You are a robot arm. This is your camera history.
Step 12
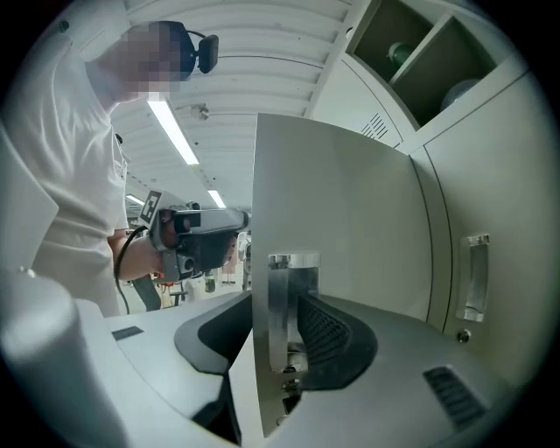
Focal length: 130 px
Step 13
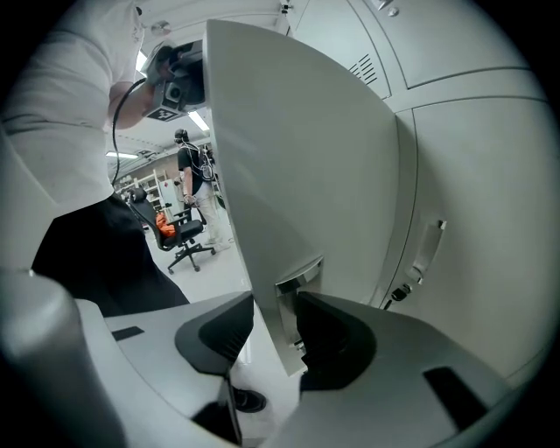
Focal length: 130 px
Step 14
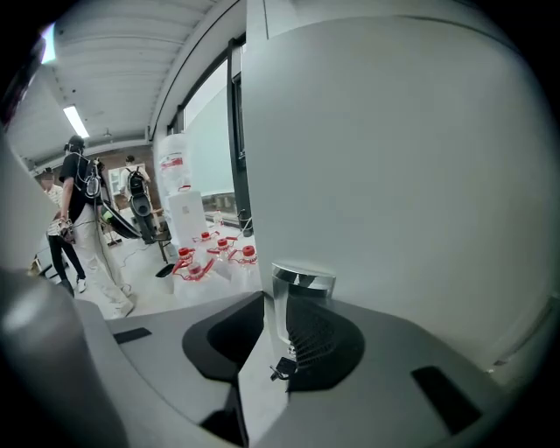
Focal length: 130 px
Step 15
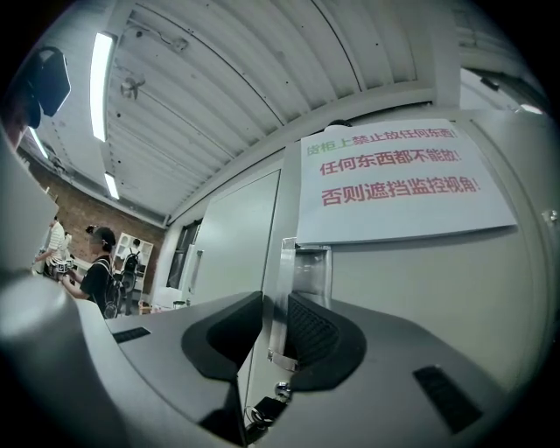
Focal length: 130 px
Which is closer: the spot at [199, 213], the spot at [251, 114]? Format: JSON {"result": "spot at [251, 114]"}
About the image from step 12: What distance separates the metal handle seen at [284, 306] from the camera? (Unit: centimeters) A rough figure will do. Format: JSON {"result_cm": 9}
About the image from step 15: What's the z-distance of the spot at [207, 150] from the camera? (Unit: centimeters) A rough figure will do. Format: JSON {"result_cm": 137}
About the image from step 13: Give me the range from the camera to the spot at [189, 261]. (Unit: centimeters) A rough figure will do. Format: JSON {"result_cm": 152}
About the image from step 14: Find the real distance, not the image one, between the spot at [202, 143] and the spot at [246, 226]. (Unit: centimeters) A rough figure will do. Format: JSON {"result_cm": 145}
